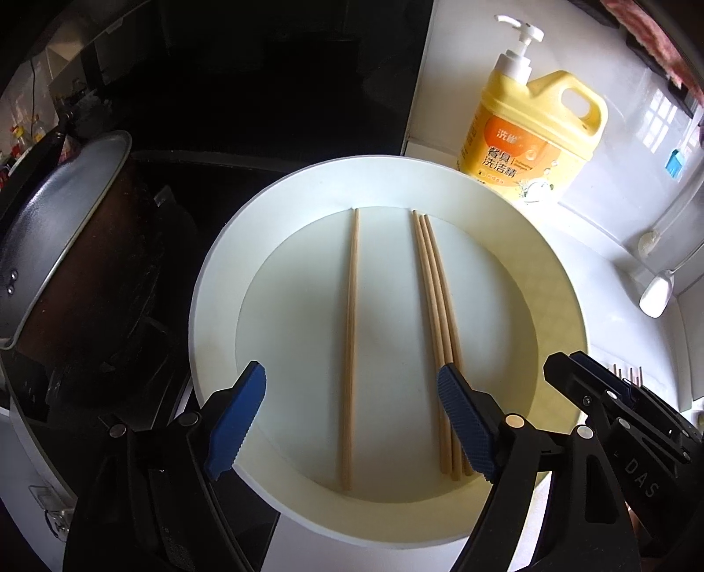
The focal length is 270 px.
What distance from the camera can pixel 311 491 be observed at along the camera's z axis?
13.2cm

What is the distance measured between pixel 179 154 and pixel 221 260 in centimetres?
32.3

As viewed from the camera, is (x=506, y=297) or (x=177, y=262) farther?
(x=506, y=297)

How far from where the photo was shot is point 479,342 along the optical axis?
0.668ft

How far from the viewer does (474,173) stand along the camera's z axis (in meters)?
0.249

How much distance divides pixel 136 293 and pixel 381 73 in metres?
0.275

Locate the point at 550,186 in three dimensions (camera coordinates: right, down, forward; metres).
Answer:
(0.221, -0.121, 0.223)

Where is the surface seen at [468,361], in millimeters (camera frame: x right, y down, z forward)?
(92, 53, 195)

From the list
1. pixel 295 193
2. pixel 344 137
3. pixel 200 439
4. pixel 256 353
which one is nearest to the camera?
pixel 200 439

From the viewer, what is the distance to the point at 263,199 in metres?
0.185

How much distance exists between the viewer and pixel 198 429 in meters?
0.064

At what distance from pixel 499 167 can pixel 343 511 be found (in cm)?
32.2

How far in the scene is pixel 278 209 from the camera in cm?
20.5

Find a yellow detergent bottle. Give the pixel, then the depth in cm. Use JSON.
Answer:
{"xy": [528, 144], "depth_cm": 19.3}

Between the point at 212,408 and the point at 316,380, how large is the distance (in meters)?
0.110

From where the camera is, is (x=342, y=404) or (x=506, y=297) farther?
(x=506, y=297)

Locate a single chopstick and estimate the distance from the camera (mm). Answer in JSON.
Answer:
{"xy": [349, 342], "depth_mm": 193}

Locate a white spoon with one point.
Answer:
(658, 293)

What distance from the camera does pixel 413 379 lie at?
7.33 inches

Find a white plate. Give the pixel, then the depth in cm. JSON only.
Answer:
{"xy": [210, 285], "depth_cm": 15.4}

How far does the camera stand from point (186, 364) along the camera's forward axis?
0.630ft

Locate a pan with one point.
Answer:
[58, 229]
